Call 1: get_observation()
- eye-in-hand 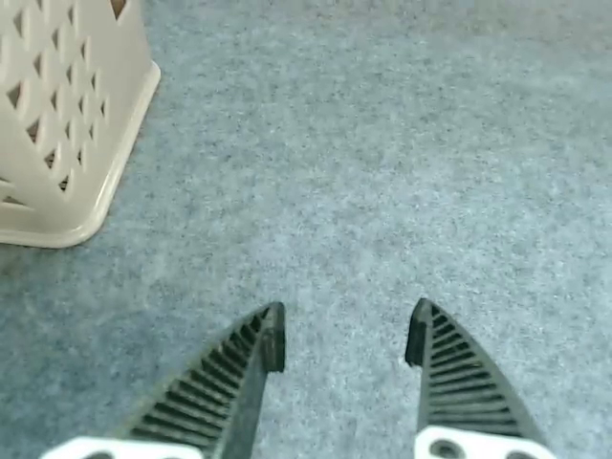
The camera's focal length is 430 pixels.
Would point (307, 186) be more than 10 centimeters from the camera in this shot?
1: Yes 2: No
1
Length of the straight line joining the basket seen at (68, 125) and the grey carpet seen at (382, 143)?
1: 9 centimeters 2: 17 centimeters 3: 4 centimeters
2
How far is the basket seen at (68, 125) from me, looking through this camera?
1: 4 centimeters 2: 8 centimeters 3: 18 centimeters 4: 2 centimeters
3
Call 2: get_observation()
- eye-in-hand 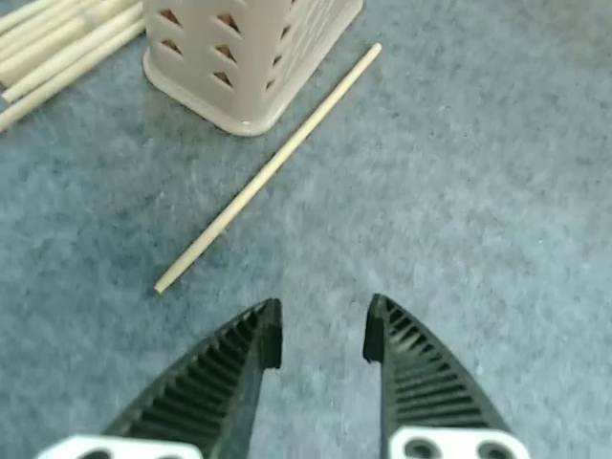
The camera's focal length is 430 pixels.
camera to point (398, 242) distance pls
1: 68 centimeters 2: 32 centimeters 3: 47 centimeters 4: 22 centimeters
4
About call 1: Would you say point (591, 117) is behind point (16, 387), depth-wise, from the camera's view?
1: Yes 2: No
1
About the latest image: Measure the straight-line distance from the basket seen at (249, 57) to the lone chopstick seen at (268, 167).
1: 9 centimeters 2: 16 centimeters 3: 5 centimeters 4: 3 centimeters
3
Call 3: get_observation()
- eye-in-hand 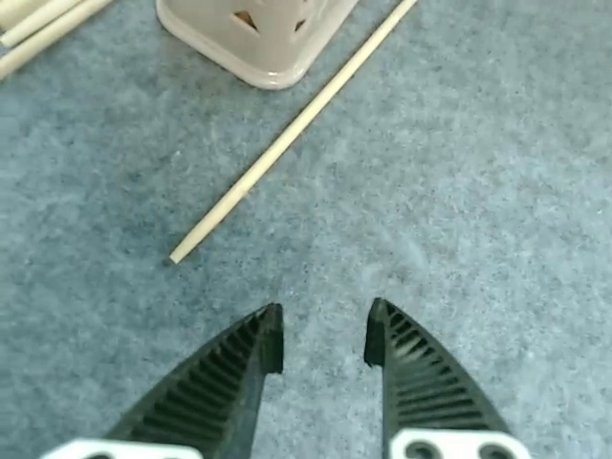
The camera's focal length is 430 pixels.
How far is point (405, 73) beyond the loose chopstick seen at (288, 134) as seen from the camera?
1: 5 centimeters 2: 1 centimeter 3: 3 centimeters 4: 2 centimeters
3
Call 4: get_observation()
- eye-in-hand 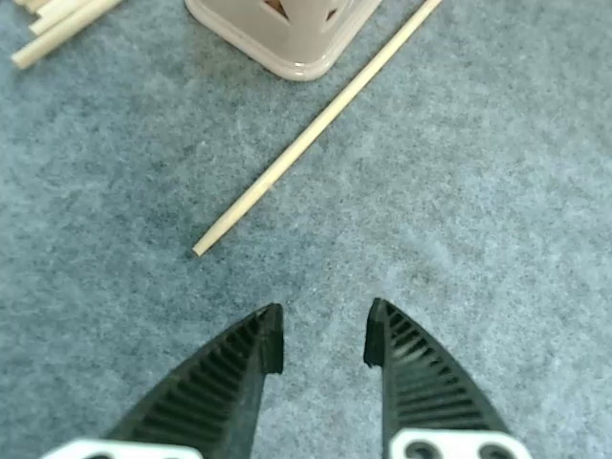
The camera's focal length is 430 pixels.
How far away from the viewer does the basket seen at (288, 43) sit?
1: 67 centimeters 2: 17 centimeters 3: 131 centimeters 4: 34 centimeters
2
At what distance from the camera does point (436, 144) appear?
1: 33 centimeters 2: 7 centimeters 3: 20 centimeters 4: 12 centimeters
3
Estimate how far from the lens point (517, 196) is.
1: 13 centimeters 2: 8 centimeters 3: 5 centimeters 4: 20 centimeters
4
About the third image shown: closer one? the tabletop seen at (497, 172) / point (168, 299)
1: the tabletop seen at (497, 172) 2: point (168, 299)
2
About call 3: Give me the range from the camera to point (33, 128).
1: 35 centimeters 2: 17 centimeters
2
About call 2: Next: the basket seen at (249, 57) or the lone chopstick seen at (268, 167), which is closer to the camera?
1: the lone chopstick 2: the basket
2
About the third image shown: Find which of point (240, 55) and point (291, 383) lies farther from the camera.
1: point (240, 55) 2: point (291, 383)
1
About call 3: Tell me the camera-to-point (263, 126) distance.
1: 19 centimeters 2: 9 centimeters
1
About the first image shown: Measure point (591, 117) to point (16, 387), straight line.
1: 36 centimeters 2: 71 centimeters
1
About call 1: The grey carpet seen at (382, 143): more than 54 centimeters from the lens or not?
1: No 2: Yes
1
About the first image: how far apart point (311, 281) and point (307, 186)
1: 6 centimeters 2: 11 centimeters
1
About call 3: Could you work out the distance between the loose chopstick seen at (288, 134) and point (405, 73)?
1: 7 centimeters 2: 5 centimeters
1
